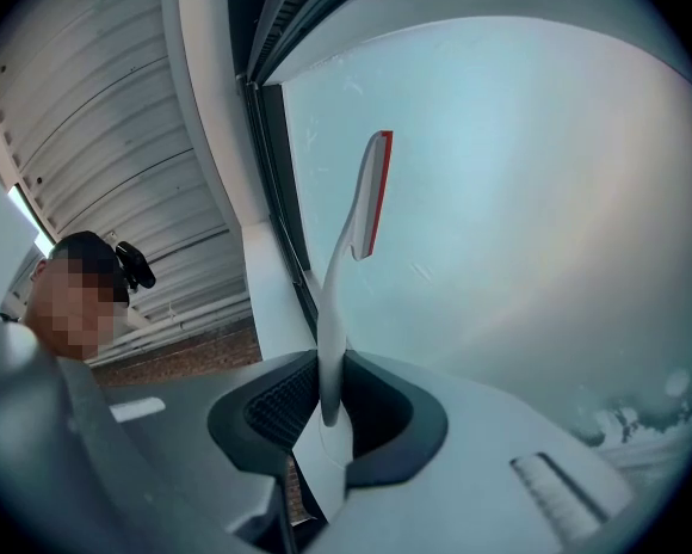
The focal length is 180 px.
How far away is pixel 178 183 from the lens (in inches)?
37.04

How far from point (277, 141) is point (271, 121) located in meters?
0.06

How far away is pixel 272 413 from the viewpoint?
0.216ft

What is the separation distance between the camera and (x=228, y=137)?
0.80 m

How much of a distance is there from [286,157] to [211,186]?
100.4 centimetres

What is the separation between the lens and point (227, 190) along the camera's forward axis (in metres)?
1.04

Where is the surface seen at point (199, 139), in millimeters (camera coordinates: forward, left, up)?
(762, 939, 879)

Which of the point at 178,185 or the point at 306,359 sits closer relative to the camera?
the point at 306,359

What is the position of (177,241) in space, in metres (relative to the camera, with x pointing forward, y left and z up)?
(1.241, 1.534, 0.297)

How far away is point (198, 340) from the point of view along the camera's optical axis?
5.533 ft

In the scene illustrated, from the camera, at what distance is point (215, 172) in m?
0.97

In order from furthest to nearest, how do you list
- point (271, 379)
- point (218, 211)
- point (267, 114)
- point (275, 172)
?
point (218, 211) → point (275, 172) → point (267, 114) → point (271, 379)

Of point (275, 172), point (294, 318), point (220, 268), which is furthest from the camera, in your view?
point (220, 268)

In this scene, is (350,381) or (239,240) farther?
(239,240)

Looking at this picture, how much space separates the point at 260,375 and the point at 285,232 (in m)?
0.64

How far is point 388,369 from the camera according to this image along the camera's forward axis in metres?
0.08

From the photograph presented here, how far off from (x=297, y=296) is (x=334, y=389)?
812 mm

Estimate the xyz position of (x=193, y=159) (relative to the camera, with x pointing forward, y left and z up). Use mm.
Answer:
(886, 1087, 830)

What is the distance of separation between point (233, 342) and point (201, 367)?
0.47 m

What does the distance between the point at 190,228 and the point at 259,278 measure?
1.01 m

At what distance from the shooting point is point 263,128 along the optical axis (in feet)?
1.18

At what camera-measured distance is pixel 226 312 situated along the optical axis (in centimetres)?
166.6

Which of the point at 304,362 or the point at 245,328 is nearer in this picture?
the point at 304,362
